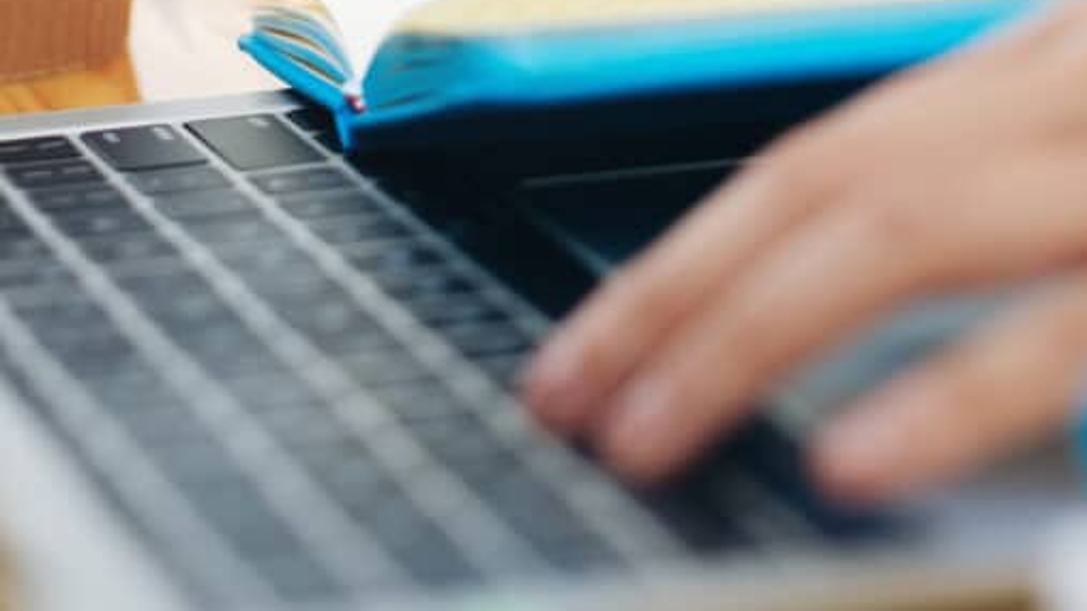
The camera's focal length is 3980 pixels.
**Question:** Give the true size of the keyboard key near (254, 142) along its longest axis. (in inches) Answer in JSON.
**Answer:** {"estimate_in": 1.0}

**Question:** Find the depth of the keyboard key near (254, 142). (in inches) Answer in JSON.
**Answer:** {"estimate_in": 29.7}

